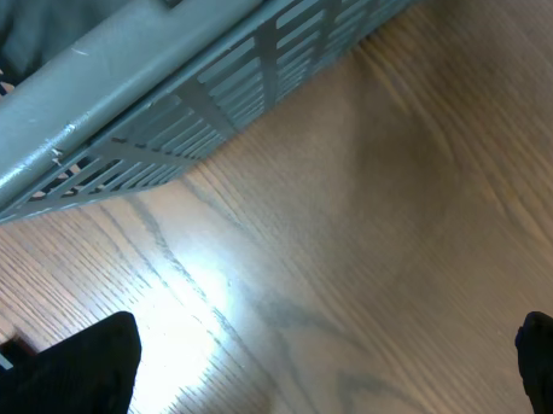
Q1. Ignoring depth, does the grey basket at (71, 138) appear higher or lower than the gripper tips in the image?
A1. The grey basket at (71, 138) is higher in the image.

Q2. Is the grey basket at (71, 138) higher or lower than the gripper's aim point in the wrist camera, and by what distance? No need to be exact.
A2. You need 5 cm up.

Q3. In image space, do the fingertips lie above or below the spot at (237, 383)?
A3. In the image, the fingertips are above the spot at (237, 383).

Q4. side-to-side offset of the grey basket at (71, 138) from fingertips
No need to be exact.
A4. Close to 5 cm to the left.

